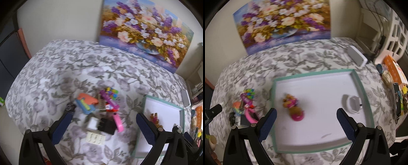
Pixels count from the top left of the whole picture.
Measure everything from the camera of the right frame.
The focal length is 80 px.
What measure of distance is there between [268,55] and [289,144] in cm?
42.4

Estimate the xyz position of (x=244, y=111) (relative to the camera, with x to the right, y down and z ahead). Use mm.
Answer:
(-195, 78, 183)

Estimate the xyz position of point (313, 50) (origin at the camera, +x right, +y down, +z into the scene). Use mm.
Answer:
(36, -176, 344)

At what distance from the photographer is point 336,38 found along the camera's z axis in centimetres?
40.4

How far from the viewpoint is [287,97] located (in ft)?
0.680

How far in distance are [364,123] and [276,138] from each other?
26.7 centimetres

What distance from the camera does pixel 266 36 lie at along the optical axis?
0.353 meters

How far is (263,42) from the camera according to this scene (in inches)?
14.80

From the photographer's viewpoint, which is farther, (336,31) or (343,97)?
(336,31)

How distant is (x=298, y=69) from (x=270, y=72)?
12.0 centimetres

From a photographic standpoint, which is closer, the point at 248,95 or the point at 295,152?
the point at 295,152

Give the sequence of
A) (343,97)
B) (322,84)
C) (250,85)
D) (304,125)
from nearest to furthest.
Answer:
(304,125) < (343,97) < (322,84) < (250,85)

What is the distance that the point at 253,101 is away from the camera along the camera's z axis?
246 mm

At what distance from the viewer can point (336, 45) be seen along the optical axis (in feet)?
1.187

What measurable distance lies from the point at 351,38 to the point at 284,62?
1.753ft

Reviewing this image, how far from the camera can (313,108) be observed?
0.712 ft

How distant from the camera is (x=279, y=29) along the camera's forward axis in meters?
0.334

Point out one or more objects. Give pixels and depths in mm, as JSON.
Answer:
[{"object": "white watch", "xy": [354, 104], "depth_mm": 206}, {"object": "teal-rimmed white tray", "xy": [362, 87], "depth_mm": 207}]
